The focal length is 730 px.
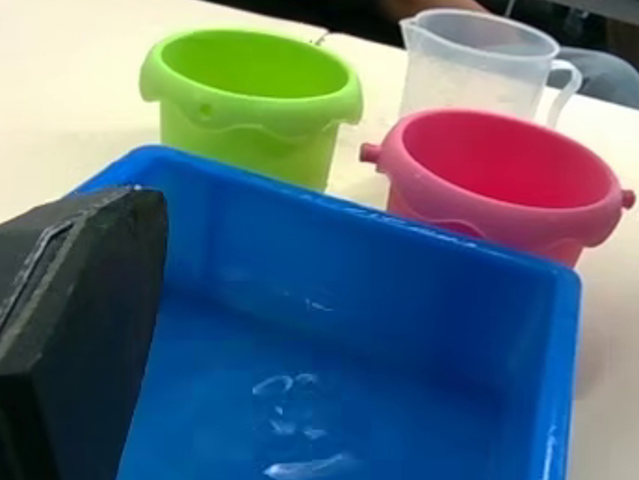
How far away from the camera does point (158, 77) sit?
1.199ft

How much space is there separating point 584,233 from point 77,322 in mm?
273

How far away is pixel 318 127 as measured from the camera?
363 mm

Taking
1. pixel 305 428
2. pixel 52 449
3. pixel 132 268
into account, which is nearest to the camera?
pixel 52 449

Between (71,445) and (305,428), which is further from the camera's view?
(305,428)

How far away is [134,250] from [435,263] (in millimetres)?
216

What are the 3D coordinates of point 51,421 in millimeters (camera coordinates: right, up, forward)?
(-23, -15, 63)

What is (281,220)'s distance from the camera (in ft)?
1.012

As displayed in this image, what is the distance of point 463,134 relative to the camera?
0.385m

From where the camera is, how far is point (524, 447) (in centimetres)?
21.3

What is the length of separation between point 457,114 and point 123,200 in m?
0.316

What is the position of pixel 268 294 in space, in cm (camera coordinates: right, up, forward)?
(-2.2, -2.4, 32.7)

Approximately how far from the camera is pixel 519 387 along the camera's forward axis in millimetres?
278

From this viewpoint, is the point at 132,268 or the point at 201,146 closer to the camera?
the point at 132,268

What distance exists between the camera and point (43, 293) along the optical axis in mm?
66

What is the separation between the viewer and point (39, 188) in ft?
1.441

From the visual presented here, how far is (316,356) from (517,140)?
0.160 meters
